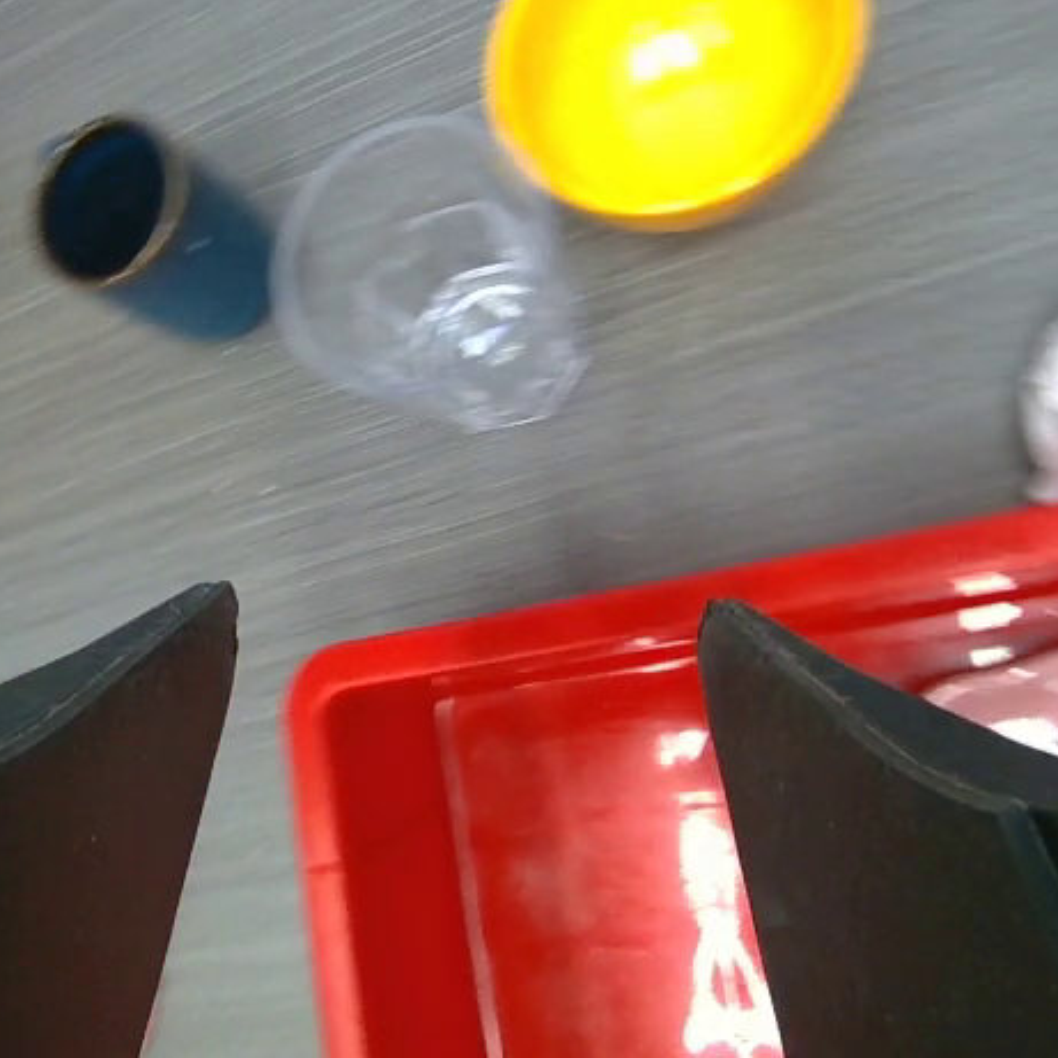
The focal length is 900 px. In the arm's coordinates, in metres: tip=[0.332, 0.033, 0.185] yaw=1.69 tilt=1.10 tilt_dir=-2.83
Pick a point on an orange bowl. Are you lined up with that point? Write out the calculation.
Orange bowl: pixel (657, 83)
Spot straight below the gripper: (589, 638)
Offset right in the picture ~ 0.014 m
Offset up in the picture ~ 0.193 m
Picture right, in the arm's axes = (cos(yaw), sin(yaw)) = (cos(1.69), sin(1.69)) = (-0.119, 0.993)
Picture up, in the arm's axes = (-sin(yaw), cos(yaw)) = (-0.993, -0.119)
Move = offset right * picture right + offset up * picture up = 0.014 * (-0.119, 0.993) + 0.193 * (-0.993, -0.119) = (-0.193, -0.009) m
Target = tip + move = (0.332, 0.033) + (-0.193, -0.009) = (0.139, 0.024) m
Length of the move = sqrt((-0.193)**2 + (-0.009)**2) = 0.193 m
Lined up (within 0.02 m)? 0.193 >= 0.02, so no
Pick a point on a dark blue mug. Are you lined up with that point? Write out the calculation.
Dark blue mug: pixel (118, 219)
Spot straight below the gripper: (589, 638)
Offset right in the picture ~ -0.188 m
Offset up in the picture ~ 0.162 m
Picture right, in the arm's axes = (cos(yaw), sin(yaw)) = (cos(1.69), sin(1.69)) = (-0.119, 0.993)
Picture up, in the arm's axes = (-sin(yaw), cos(yaw)) = (-0.993, -0.119)
Move = offset right * picture right + offset up * picture up = -0.188 * (-0.119, 0.993) + 0.162 * (-0.993, -0.119) = (-0.138, -0.206) m
Target = tip + move = (0.332, 0.033) + (-0.138, -0.206) = (0.194, -0.173) m
Length of the move = sqrt((-0.138)**2 + (-0.206)**2) = 0.248 m
Lined up (within 0.02 m)? 0.248 >= 0.02, so no
